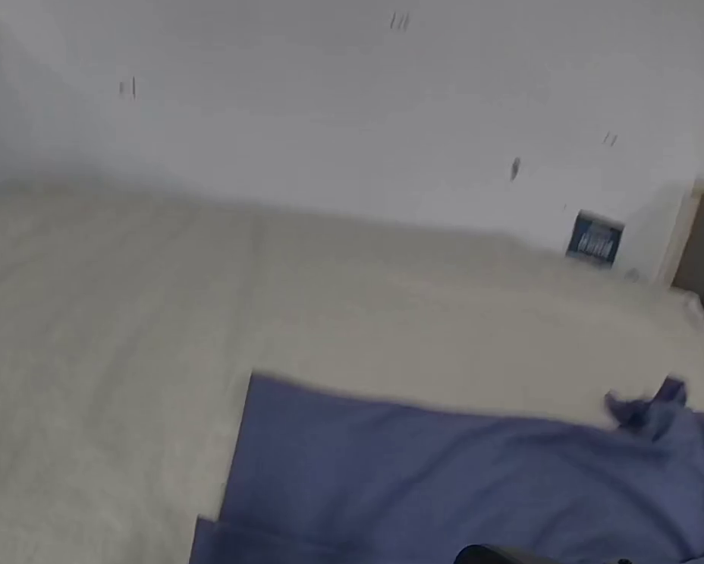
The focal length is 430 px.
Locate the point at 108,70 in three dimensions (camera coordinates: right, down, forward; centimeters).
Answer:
(-56.6, -56.5, 88.9)

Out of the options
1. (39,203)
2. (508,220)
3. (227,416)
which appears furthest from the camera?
(508,220)

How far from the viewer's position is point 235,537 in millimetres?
248

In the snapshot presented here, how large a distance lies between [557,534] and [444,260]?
0.581m

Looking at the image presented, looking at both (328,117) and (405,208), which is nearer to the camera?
(328,117)

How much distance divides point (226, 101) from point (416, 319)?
0.715 metres

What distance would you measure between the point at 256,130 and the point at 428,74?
435mm

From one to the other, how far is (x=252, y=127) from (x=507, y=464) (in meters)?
0.904

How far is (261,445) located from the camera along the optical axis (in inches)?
12.81

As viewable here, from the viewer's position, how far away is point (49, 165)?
96.7 centimetres

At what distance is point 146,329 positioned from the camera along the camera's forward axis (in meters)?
0.433

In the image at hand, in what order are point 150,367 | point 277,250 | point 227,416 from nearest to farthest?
point 227,416
point 150,367
point 277,250

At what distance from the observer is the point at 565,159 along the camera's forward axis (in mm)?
1061

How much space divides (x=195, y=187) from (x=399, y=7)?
679 mm

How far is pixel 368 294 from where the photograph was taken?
2.048ft

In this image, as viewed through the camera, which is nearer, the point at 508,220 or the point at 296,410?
the point at 296,410

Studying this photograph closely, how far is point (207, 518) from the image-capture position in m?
0.255

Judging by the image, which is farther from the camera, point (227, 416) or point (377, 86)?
point (377, 86)

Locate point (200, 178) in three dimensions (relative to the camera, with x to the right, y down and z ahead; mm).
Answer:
(-370, -271, 1030)

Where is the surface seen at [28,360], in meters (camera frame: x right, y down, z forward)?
(-0.320, 0.074, 0.338)

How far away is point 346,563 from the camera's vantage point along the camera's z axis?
25.3 centimetres

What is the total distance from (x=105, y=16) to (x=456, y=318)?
3.425 feet

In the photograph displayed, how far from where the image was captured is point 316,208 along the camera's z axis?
1083 mm
